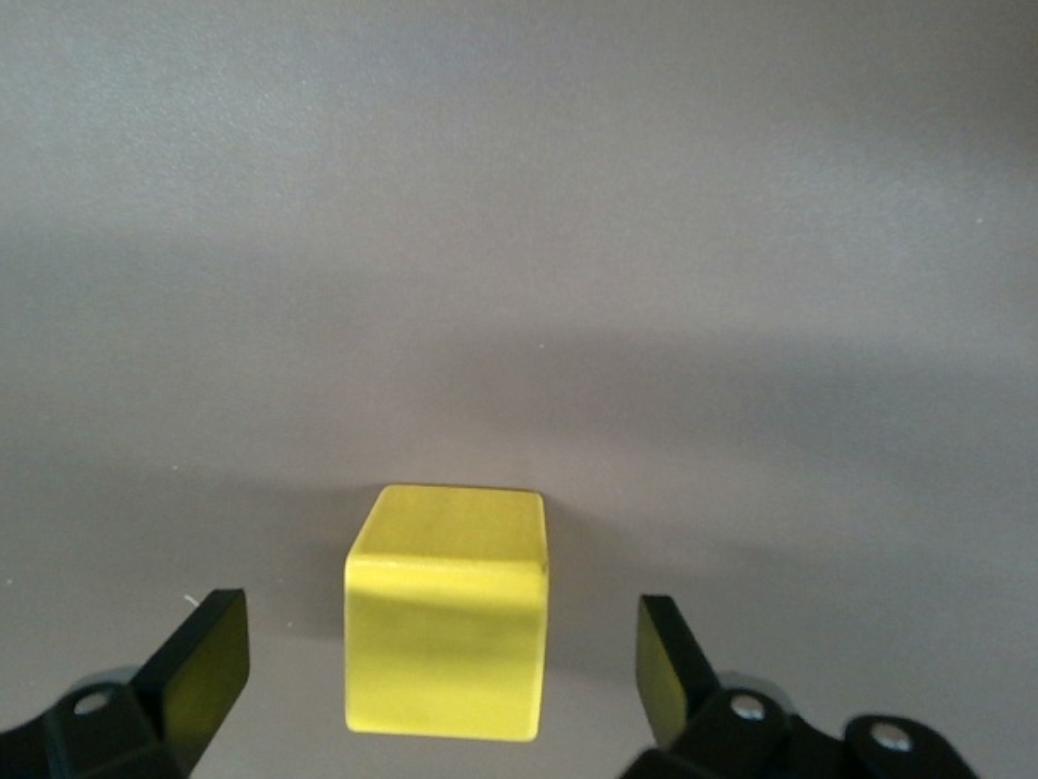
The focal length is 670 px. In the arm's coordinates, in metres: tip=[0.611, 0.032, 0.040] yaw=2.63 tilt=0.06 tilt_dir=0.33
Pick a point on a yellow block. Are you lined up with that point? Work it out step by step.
Yellow block: at (447, 613)
Where the gripper would land: (448, 611)
Gap right in the image ≈ 0.000 m
Gap up in the image ≈ 0.002 m
Image right, in the arm's axes = (cos(yaw), sin(yaw)) = (cos(2.63), sin(2.63)) = (-0.872, 0.490)
Image up, in the arm's axes = (-sin(yaw), cos(yaw)) = (-0.490, -0.872)
Move = gap right * image right + gap up * image up = 0.000 * (-0.872, 0.490) + 0.002 * (-0.490, -0.872) = (-0.001, -0.002) m
New position = tip + move = (0.611, 0.032) + (-0.001, -0.002) = (0.610, 0.030) m
Length of the move = sqrt((-0.001)^2 + (-0.002)^2) = 0.002 m
Lined up (within 0.02 m)? 0.002 < 0.02, so yes
